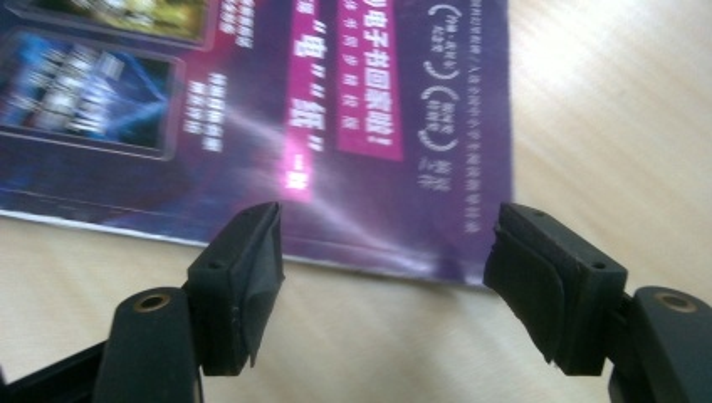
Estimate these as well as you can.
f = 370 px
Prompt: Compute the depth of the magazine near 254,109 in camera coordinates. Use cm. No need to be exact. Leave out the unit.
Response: 13

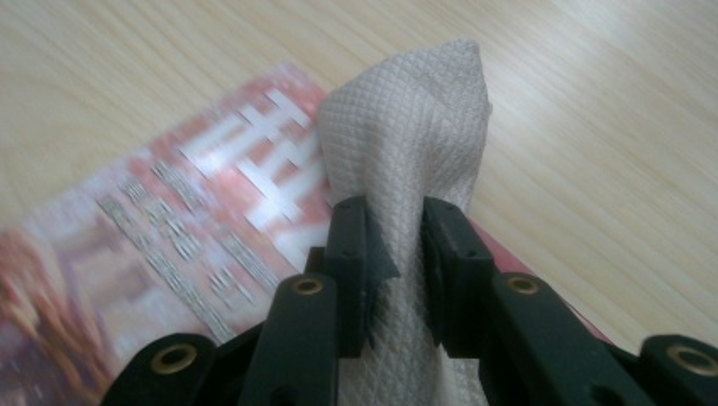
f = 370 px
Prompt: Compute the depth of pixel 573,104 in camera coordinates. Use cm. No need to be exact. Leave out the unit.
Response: 17

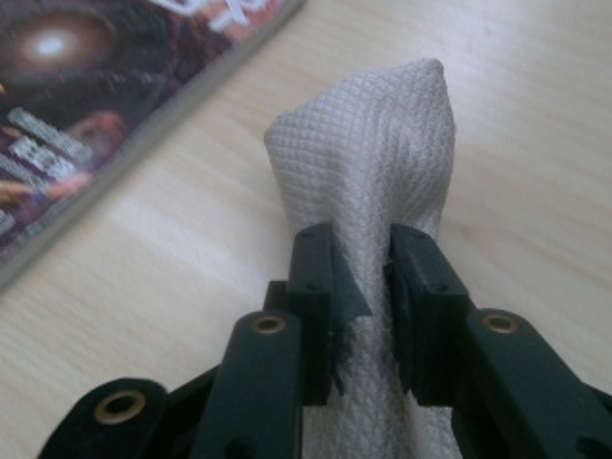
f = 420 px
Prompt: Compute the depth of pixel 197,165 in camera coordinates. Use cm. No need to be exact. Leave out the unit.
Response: 16

